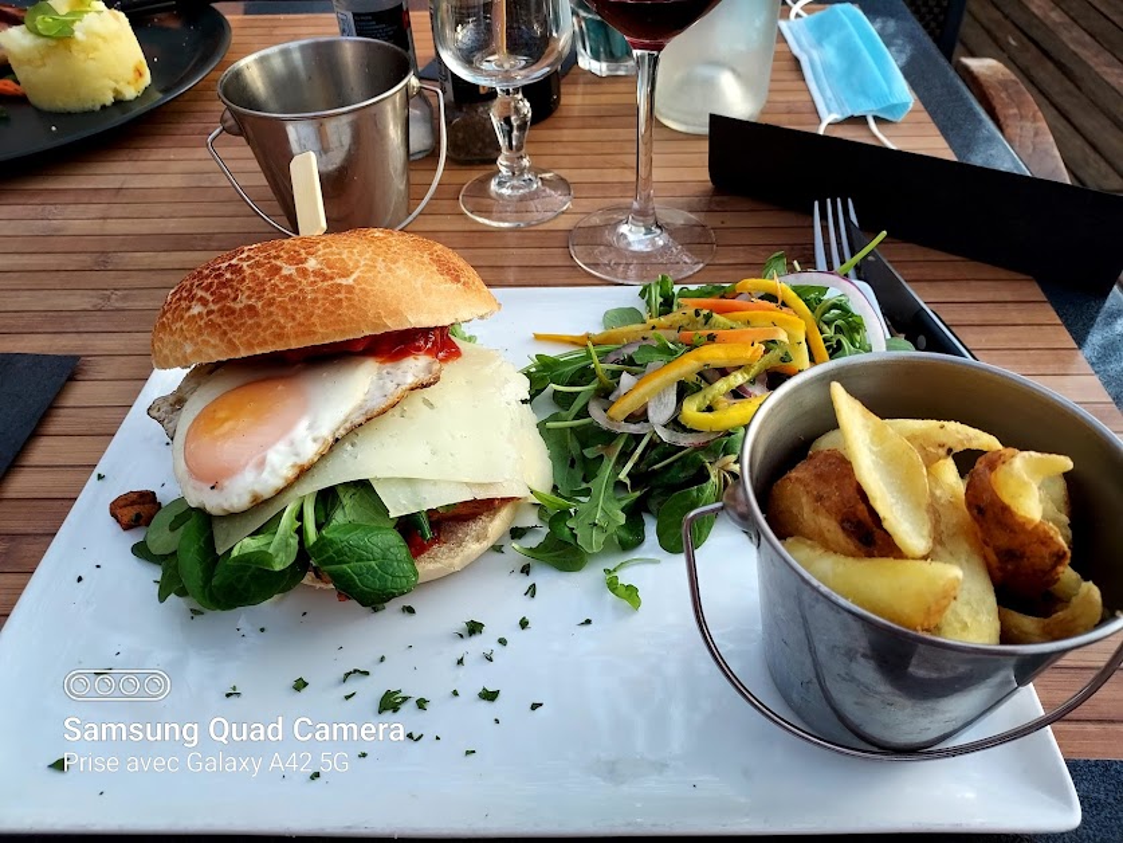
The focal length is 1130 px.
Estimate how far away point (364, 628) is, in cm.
32.7
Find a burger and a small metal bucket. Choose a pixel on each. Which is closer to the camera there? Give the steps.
Burger: pixel (334, 423), depth: about 33.6 cm
Small metal bucket: pixel (330, 125), depth: about 43.8 cm
Comparison: 33.6 < 43.8
Answer: burger
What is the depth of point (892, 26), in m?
0.643
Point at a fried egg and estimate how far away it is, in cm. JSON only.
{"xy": [279, 423], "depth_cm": 33.5}
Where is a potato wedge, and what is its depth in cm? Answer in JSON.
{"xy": [925, 438], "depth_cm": 27.2}
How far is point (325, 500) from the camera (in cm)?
34.4
